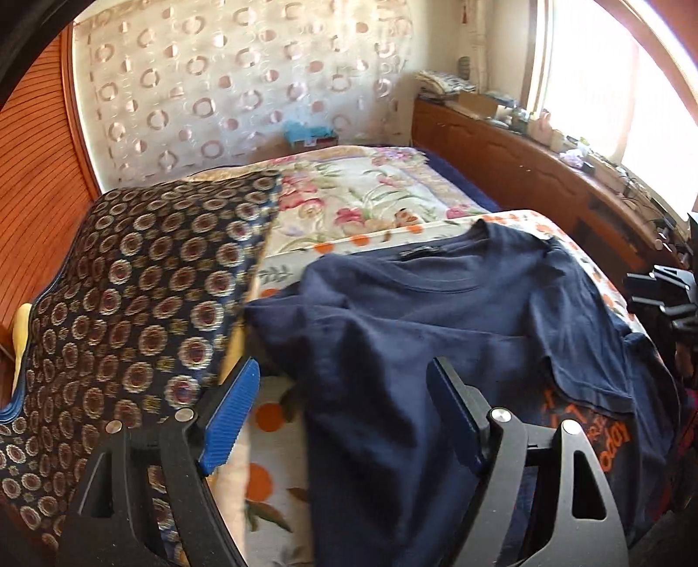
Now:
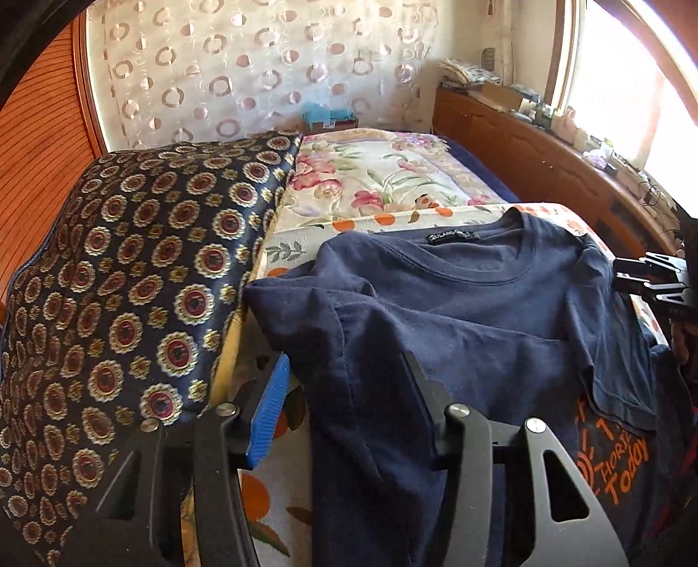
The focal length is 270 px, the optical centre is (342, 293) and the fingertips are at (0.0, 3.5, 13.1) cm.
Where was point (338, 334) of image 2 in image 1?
[321, 341]
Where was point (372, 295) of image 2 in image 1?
[349, 308]
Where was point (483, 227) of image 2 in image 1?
[451, 240]
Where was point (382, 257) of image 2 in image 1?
[358, 276]
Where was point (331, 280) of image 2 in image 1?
[314, 297]
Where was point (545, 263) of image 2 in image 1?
[510, 268]
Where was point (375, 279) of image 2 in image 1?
[352, 294]
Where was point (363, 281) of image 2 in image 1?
[341, 296]
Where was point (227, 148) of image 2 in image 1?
[220, 188]
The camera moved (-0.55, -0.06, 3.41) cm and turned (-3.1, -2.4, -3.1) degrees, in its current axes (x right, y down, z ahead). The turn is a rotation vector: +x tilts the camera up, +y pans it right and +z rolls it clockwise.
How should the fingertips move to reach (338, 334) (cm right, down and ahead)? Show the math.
Same point in image 1: (321, 341)
Lens distortion: small
Corrected for the turn = (321, 341) rotated by (3.1, 2.4, 3.1) degrees = (330, 325)
Disparity in y = 325 - 334 = -9 px, too small to triangulate
Depth by eye ~ 12.6 cm
Right of the camera = (x - centre x) * depth / focal length = (338 - 342) * 12.6 / 270 = -0.2 cm
Down from the camera = (y - centre y) * depth / focal length = (334 - 293) * 12.6 / 270 = 1.9 cm
From the fingertips = (right, down, depth) - fingertips = (-0.2, 1.9, 12.6) - (0.0, 3.5, 13.1) = (-0.2, -1.6, -0.5) cm
Between the fingers? maybe
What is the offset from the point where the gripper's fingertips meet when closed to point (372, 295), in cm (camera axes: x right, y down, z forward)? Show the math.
Same point in image 1: (349, 308)
Lens distortion: small
Corrected for the turn = (349, 308) rotated by (3.1, 2.4, 3.1) degrees = (360, 294)
Disparity in x = 360 - 372 = -12 px
Pixels from centre = 360 - 342 = 18 px
Depth = (focal length * move right - pixels from centre * move ahead) / disparity = (270 * (-0.55) - 18 * 3.41) / (-12) = (-148.5 - 61.38) / (-12) = -209.88 / (-12) = 17.5 cm
Right of the camera = (x - centre x) * depth / focal length = (372 - 342) * 17.5 / 270 = 1.9 cm
Down from the camera = (y - centre y) * depth / focal length = (295 - 293) * 17.5 / 270 = 0.1 cm
From the fingertips = (right, down, depth) - fingertips = (1.9, 0.1, 17.5) - (0.0, 3.5, 13.1) = (1.9, -3.4, 4.4) cm
Between the fingers? no
